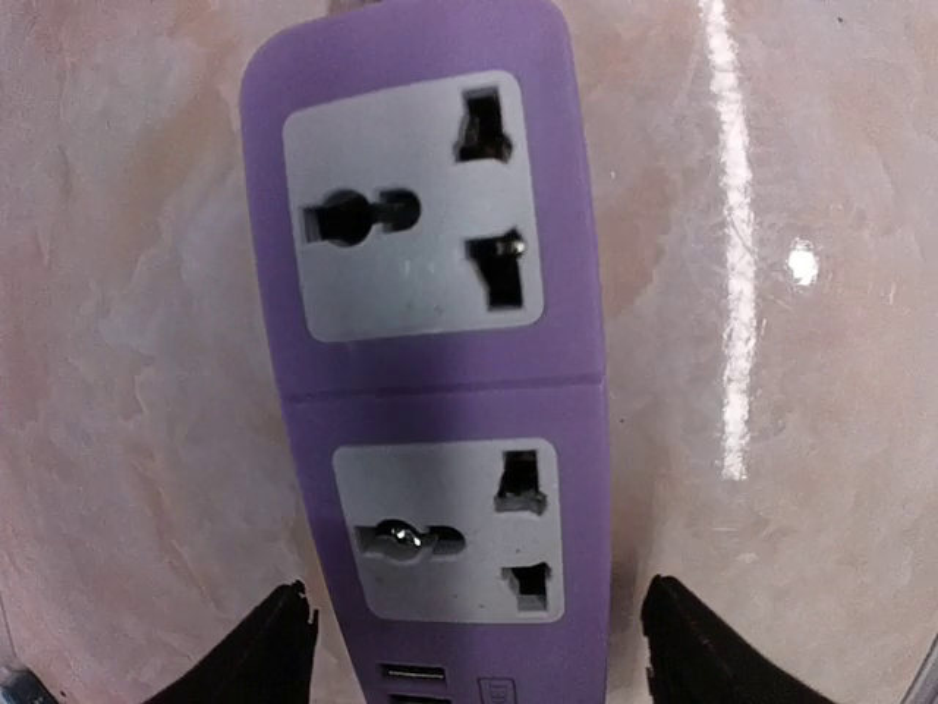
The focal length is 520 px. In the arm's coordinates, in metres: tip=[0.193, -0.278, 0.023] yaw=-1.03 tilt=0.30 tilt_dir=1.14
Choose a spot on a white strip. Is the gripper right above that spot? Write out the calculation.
White strip: pixel (721, 47)
Where the gripper would land: (476, 609)
Gap right in the image ≈ 0.047 m
Gap up in the image ≈ 0.108 m
Image right, in the arm's axes = (cos(yaw), sin(yaw)) = (cos(-1.03), sin(-1.03)) = (0.515, -0.857)
Image up, in the arm's axes = (-sin(yaw), cos(yaw)) = (0.857, 0.515)
Move = gap right × image right + gap up × image up = 0.047 × (0.515, -0.857) + 0.108 × (0.857, 0.515) = (0.117, 0.015) m
New position = tip + move = (0.193, -0.278) + (0.117, 0.015) = (0.310, -0.263) m
Distance to move = √(0.117² + 0.015²) = 0.118 m
Lined up (within 0.02 m)? 0.118 ≥ 0.02, so no
